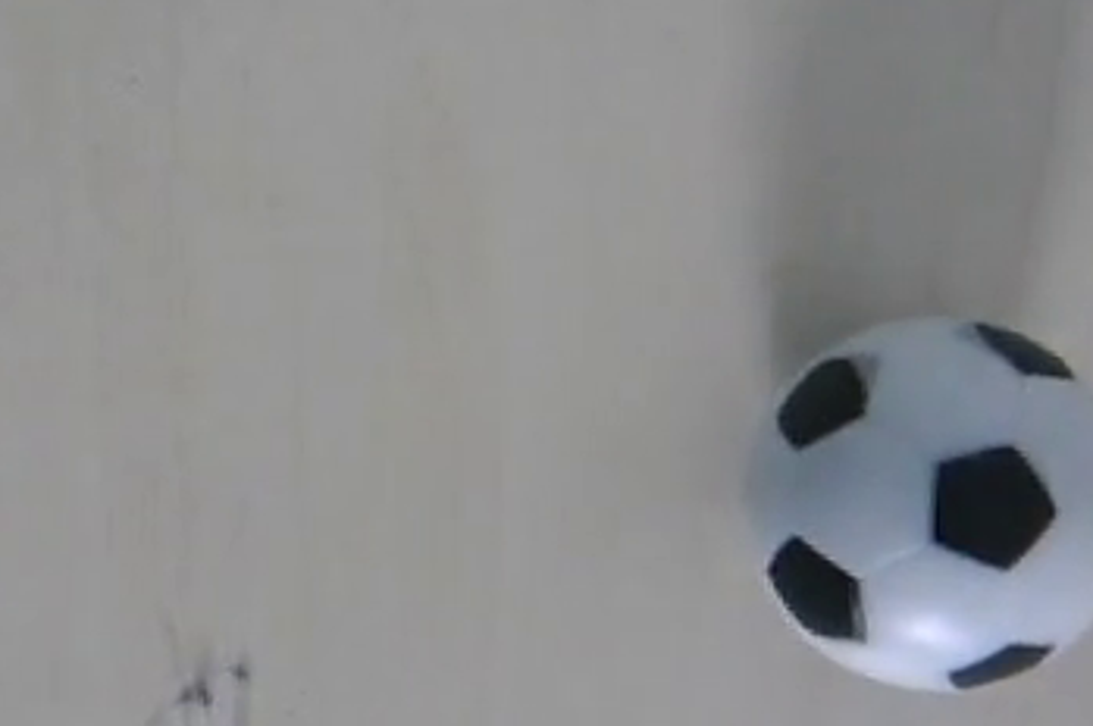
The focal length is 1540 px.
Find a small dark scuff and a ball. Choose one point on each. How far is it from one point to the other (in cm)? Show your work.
Small dark scuff: at (205, 708), depth ≈ 16.9 cm
Ball: at (941, 505), depth ≈ 13.3 cm
Difference in the image plane ≈ 7.3 cm
Depth difference = 16.9 − 13.3 = 3.6 cm
Total distance = √(difference in the image plane² + depth difference²) = √(7.3² + 3.6²) = 8.1 cm
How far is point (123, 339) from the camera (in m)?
0.161
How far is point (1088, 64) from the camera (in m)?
0.161
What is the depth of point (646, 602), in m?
0.169
